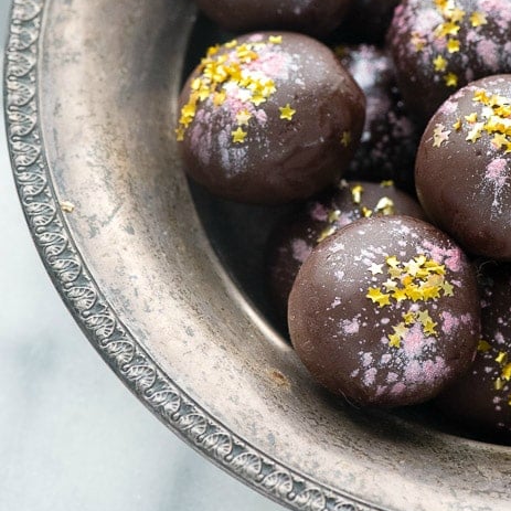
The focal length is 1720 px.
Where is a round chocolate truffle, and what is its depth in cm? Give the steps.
Pixel: (385, 311)
Edges: (301, 360), (471, 265)
Size in pixels = √((471 - 301)² + (360 - 265)²) = 195 px
True size ≈ 2.9 cm
Depth = focal length · true size / size in pixels = 1720 · 2.9 / 195 = 25.6 cm
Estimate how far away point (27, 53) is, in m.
0.275
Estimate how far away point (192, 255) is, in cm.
27.7
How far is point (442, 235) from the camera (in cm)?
26.4
